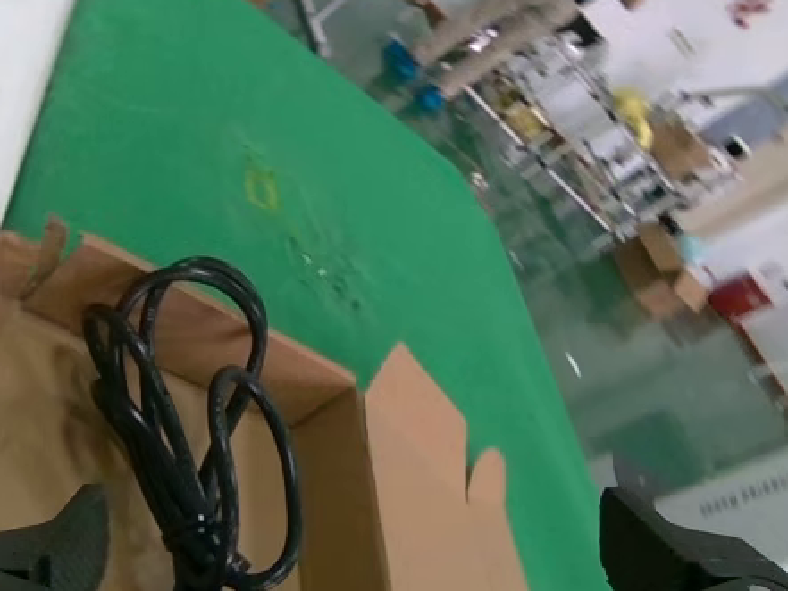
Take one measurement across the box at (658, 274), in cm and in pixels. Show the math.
Physical size ≈ 61.1 cm
Endpoints: (632, 239), (684, 310)
Size in the image = √((684 − 632)² + (310 − 239)²) = 88 px
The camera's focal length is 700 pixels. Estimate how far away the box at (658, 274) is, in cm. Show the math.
Distance = focal length × physical size ÷ size in the image = 700 × 61.1 ÷ 88 = 486.0 cm
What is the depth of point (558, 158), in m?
4.908
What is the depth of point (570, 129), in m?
4.862
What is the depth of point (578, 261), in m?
4.442
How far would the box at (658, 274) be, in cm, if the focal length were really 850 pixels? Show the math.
Distance = focal length × physical size ÷ size in the image = 850 × 61.1 ÷ 88 = 590.2 cm
